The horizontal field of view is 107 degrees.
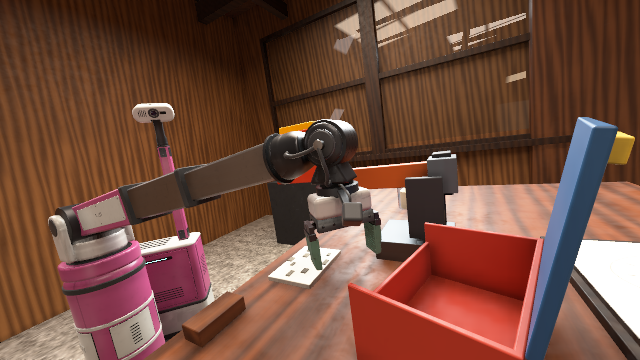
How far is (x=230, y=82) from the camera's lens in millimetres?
3517

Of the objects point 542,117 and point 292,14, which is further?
point 292,14

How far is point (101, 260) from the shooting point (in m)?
0.783

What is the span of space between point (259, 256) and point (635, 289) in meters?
2.477

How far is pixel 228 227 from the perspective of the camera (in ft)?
11.067

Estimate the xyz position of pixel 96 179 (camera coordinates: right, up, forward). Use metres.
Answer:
(-2.036, 0.005, 2.156)

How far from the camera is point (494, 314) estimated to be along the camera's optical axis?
1.225ft

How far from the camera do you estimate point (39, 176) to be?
186.1 centimetres

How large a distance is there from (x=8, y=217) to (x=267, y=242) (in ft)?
6.683

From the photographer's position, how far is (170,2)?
9.200 ft

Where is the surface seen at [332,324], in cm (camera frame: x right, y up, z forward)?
(2.2, -25.0, 40.9)

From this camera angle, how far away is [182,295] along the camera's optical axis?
1121 millimetres

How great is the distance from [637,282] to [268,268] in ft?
2.302

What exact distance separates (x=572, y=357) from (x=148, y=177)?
3101 millimetres

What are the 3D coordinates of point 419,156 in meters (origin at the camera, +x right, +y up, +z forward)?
(1.140, 0.269, 2.712)

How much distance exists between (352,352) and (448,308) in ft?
0.589

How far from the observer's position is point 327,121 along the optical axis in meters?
0.343

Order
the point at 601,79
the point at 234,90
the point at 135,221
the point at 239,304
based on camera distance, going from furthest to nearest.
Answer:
1. the point at 234,90
2. the point at 601,79
3. the point at 135,221
4. the point at 239,304

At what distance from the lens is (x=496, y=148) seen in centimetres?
224.3

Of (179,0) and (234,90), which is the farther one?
(234,90)

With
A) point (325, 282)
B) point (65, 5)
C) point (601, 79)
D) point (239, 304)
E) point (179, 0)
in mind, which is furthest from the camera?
point (179, 0)

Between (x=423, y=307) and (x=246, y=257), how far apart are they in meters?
2.377

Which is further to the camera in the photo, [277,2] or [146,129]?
[277,2]
